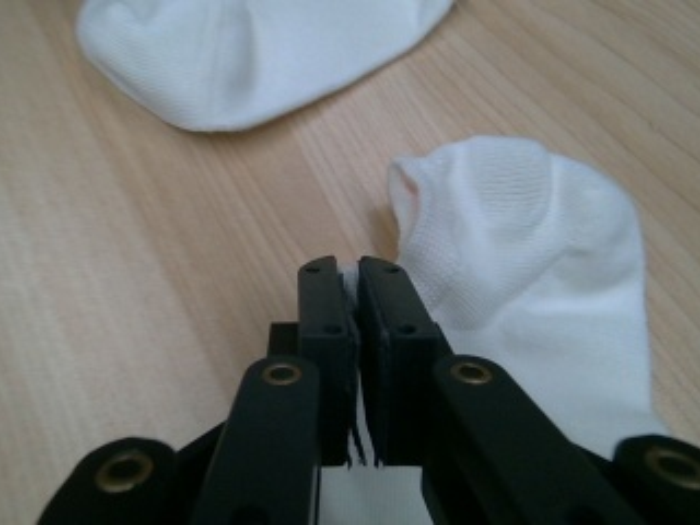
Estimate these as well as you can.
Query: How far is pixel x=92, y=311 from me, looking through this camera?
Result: That's 110 mm.
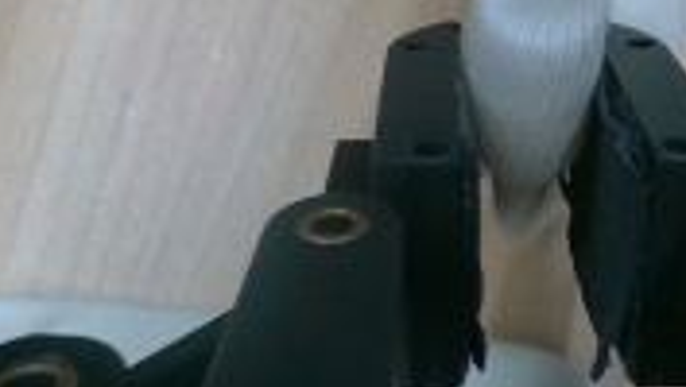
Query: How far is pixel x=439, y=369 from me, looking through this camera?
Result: That's 86 mm.
